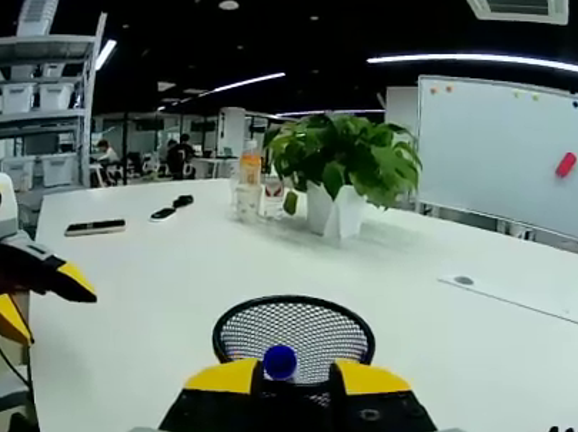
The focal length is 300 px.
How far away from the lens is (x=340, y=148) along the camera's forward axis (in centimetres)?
61.2

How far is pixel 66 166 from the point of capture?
5.973 ft

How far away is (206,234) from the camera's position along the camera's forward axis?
2.231ft

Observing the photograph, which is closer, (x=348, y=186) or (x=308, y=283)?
(x=308, y=283)

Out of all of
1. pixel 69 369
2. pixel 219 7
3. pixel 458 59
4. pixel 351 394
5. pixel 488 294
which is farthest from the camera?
pixel 458 59

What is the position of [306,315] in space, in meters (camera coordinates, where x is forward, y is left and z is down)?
(0.185, -0.011, 0.064)

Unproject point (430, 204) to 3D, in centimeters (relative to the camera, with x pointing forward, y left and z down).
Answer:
(129.9, -65.9, -5.7)

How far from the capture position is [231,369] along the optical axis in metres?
0.094

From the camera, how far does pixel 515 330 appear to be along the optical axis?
0.301m

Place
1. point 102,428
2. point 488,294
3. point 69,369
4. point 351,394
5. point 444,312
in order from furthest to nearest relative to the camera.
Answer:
point 488,294 → point 444,312 → point 69,369 → point 102,428 → point 351,394

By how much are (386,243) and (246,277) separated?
386mm

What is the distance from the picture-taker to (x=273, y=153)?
718mm

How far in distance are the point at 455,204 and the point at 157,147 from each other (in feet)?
16.985

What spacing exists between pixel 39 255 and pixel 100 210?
0.774m

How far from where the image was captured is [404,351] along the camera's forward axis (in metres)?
0.282

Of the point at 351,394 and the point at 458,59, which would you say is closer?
the point at 351,394

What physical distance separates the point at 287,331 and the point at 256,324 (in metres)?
0.020

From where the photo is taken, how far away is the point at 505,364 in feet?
0.780

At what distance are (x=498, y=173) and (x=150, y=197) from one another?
1467 millimetres

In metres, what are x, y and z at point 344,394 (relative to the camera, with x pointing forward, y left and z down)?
(0.084, -0.018, 0.058)

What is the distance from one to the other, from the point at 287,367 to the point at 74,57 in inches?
111.95

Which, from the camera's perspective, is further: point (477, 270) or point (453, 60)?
point (453, 60)

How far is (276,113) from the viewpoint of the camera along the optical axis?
16.682ft
